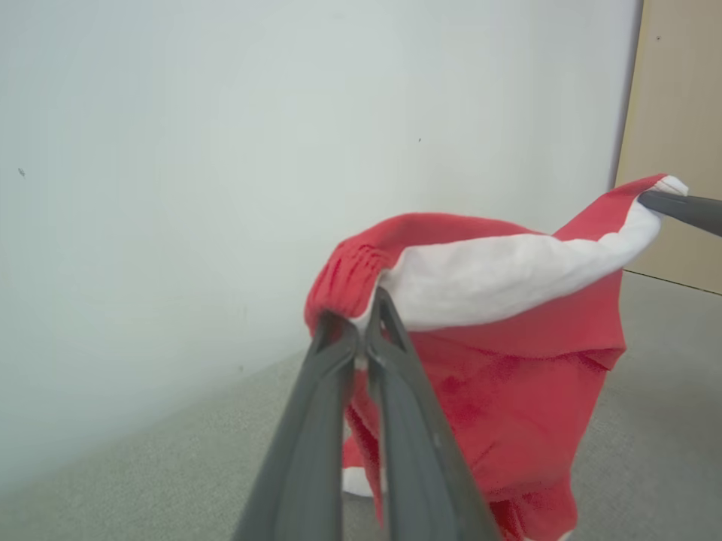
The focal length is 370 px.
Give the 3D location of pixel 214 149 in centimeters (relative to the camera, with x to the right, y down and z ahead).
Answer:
(-18.6, -15.4, 45.8)

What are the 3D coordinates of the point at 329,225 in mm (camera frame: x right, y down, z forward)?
(-50, -72, 592)

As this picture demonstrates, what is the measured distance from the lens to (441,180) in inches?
28.72

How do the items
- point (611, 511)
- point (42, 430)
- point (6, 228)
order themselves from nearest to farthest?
point (611, 511) → point (6, 228) → point (42, 430)

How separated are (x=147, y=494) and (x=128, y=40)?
0.446m

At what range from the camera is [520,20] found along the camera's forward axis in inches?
29.94

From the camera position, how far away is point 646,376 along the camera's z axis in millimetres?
368

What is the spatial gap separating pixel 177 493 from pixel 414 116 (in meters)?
0.624

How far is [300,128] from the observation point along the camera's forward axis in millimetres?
523

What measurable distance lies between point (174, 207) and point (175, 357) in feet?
0.666

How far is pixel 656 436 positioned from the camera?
0.303m

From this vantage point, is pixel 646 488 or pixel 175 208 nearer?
pixel 646 488

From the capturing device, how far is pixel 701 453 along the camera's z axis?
0.945 ft

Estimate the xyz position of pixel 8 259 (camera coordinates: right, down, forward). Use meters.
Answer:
(-0.367, -0.011, 0.358)

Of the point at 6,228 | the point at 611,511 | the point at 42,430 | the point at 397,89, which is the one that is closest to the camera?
the point at 611,511

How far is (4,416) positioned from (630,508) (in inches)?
23.48

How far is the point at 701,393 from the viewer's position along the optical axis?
0.345 meters

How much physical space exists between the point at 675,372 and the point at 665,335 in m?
0.077

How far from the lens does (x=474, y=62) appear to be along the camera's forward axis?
0.707m

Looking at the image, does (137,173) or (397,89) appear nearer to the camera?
(137,173)

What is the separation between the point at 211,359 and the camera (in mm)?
524

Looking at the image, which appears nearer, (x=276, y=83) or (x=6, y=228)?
(x=6, y=228)

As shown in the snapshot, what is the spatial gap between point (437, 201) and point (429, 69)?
9.40 inches
